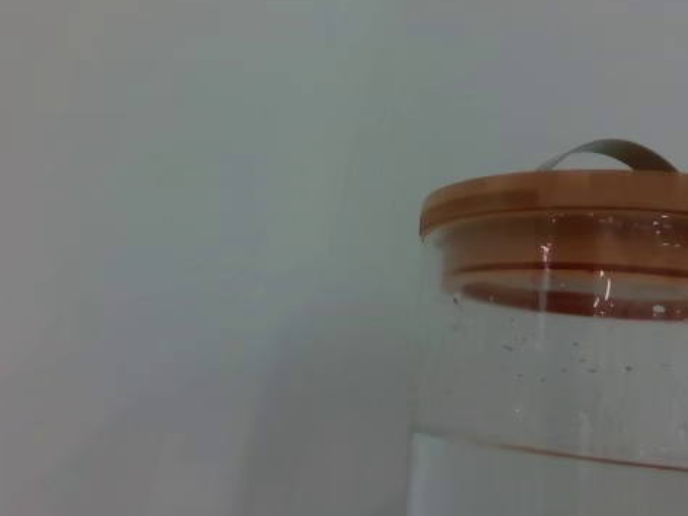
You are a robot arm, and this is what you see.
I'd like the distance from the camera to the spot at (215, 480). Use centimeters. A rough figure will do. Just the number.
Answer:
38
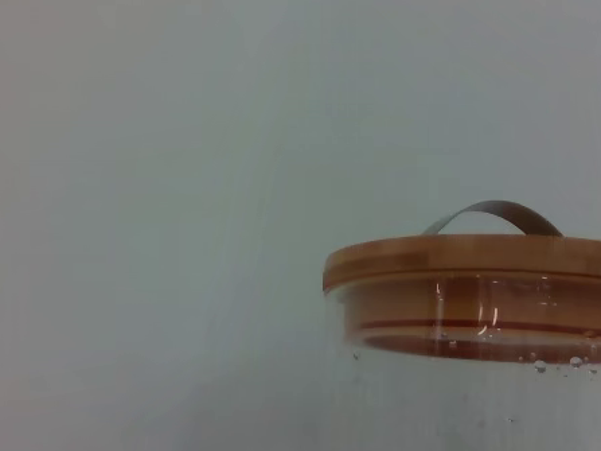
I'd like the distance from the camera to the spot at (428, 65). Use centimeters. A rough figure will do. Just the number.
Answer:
44
